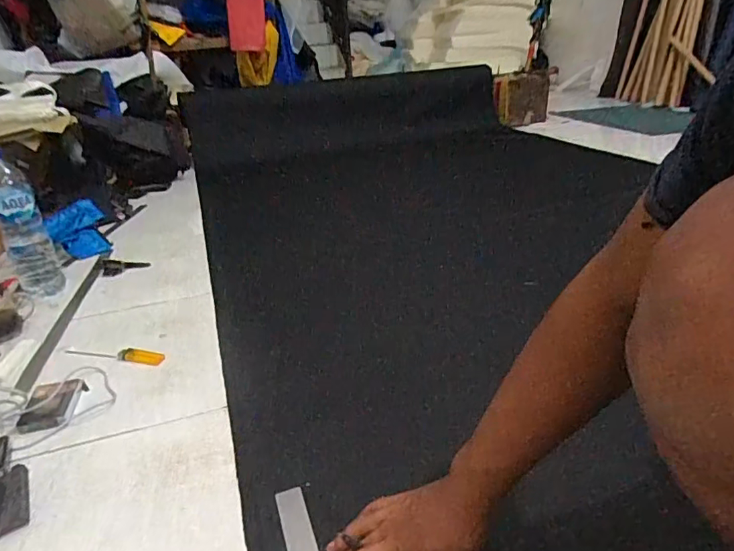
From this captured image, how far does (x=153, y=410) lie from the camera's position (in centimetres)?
72.7

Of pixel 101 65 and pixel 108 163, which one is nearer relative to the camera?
pixel 108 163

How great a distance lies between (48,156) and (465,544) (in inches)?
60.70

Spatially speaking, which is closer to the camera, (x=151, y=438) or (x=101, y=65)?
(x=151, y=438)

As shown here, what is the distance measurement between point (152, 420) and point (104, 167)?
4.434ft

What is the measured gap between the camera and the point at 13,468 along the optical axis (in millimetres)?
617

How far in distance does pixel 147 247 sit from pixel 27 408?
0.639m

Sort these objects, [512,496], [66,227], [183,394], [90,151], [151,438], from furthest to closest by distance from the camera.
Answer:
[90,151] > [66,227] > [183,394] > [151,438] > [512,496]

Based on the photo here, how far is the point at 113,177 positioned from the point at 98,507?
1480 mm

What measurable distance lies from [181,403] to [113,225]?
0.969 m

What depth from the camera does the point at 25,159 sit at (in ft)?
4.736

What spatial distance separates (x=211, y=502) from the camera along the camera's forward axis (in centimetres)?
56.8

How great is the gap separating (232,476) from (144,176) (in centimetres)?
153.3

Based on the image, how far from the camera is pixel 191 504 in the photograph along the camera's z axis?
1.857 feet

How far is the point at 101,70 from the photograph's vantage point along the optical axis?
2.158m

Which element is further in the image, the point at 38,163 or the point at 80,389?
the point at 38,163

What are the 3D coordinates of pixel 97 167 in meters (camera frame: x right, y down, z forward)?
(-0.933, -0.375, 1.749)

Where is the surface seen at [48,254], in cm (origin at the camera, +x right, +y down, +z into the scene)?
(-70.0, -4.7, 110.8)

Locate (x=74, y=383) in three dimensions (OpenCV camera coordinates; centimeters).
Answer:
(-45.1, 16.6, 77.3)

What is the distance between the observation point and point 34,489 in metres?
0.594

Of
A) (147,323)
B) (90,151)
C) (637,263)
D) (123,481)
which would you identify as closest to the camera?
(637,263)

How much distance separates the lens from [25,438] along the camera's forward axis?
67.8 cm

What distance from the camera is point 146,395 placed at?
0.757 metres
